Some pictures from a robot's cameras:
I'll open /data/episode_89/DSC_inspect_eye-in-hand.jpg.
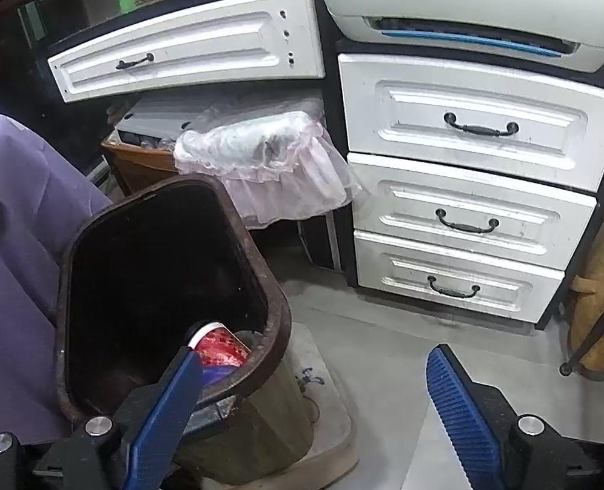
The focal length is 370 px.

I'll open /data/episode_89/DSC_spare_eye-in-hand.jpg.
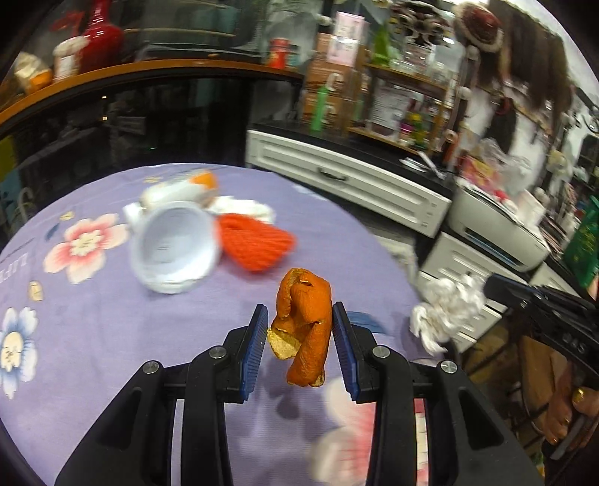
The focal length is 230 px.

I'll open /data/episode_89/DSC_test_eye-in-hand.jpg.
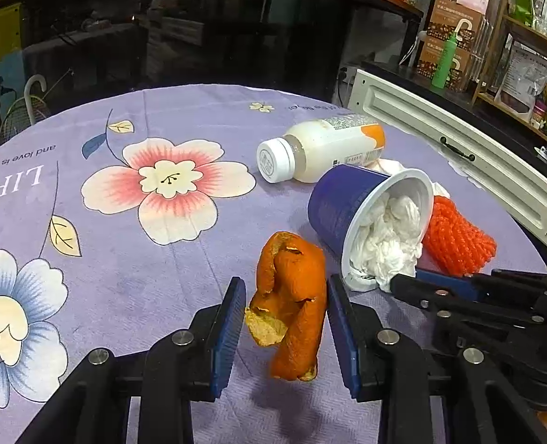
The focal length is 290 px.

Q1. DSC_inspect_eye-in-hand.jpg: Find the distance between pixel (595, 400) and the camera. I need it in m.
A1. 0.585 metres

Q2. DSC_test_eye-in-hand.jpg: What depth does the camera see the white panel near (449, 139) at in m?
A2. 0.656 metres

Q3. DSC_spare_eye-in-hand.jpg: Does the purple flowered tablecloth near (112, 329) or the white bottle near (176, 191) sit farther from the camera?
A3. The white bottle

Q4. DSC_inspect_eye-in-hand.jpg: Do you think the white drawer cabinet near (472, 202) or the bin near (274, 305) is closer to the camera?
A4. The bin

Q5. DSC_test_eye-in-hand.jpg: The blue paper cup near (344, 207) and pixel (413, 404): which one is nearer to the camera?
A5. Pixel (413, 404)

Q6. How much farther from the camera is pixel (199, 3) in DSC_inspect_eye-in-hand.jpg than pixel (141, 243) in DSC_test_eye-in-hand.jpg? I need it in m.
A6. 0.313 metres

